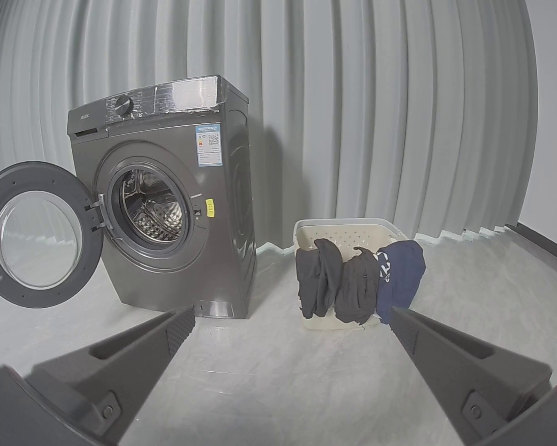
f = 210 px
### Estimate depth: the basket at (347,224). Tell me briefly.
The depth is 0.817 m.

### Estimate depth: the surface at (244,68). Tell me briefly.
The depth is 0.844 m.

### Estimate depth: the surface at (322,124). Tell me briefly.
The depth is 0.981 m.

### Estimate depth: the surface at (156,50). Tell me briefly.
The depth is 0.810 m.

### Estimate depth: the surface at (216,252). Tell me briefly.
The depth is 0.657 m.

